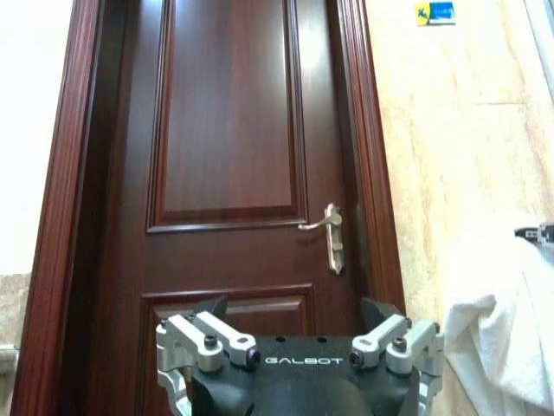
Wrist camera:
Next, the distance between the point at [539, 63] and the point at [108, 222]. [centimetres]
126.2 centimeters
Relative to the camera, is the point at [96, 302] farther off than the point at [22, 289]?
Yes
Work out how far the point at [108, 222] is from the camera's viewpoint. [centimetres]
75.4 centimeters
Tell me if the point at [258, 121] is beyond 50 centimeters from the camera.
Yes
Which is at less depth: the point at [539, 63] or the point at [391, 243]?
The point at [391, 243]
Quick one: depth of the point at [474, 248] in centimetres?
68.0 centimeters
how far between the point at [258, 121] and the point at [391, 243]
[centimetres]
46.0 centimeters
